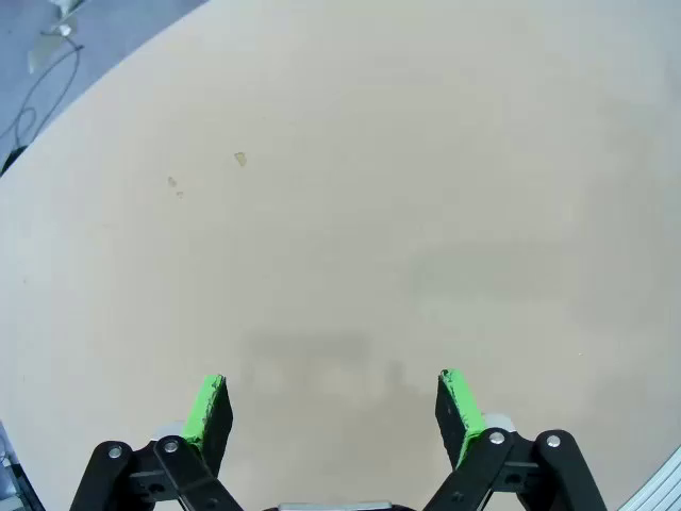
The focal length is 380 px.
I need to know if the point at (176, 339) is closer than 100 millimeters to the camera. Nope
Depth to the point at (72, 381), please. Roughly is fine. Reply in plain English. Around 291 millimeters.
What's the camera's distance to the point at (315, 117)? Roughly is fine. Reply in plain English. Approximately 301 millimeters.
